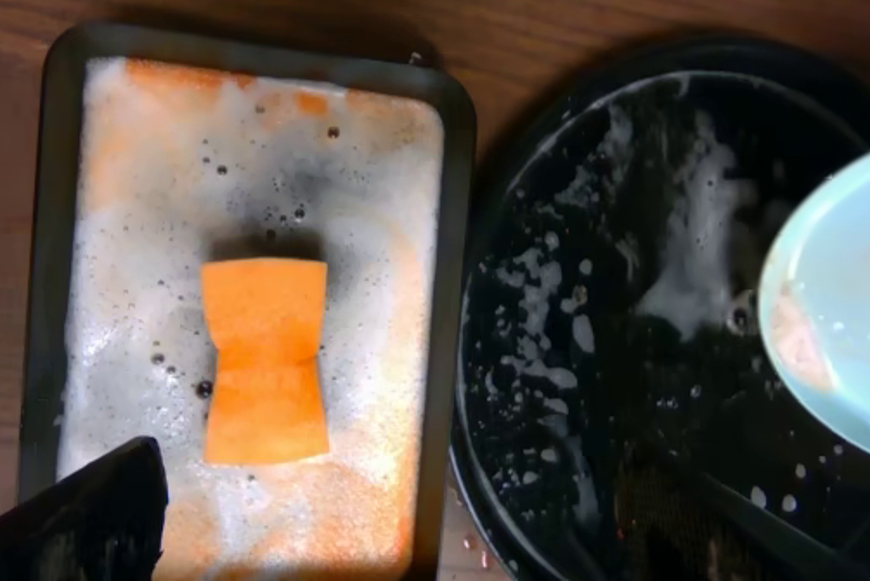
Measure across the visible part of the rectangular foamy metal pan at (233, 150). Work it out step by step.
Physical size: about 19.4 cm
Edge pixels: (29, 292), (454, 328)
Size in the image = sqrt((454 - 29)^2 + (328 - 292)^2) = 427 px
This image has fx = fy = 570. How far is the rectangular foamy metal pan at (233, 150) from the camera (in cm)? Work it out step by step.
Distance from the camera = focal length * physical size / size in the image = 570 * 19.4 / 427 = 25.9 cm
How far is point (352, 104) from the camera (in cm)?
28.2
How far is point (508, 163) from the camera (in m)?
0.291
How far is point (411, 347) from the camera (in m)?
0.290
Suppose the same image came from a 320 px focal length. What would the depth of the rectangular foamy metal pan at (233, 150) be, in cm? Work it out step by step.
Distance from the camera = focal length * physical size / size in the image = 320 * 19.4 / 427 = 14.5 cm
